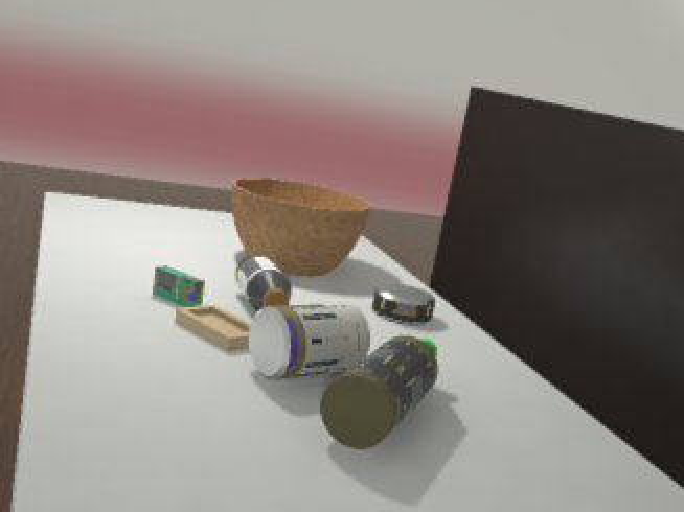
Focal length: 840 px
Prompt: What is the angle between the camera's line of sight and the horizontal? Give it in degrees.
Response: roughly 13°

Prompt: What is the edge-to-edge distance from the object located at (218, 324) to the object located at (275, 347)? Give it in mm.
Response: roughly 36mm

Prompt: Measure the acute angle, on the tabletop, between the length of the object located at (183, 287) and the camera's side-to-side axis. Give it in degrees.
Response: roughly 34°

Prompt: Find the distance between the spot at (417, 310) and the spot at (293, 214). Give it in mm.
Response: roughly 231mm

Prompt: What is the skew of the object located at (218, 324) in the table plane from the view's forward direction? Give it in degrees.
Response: roughly 47°

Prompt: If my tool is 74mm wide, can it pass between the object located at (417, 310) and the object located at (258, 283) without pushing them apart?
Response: yes

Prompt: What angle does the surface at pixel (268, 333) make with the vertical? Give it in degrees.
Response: roughly 0°

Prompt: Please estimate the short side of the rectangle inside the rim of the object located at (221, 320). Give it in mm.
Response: roughly 38mm

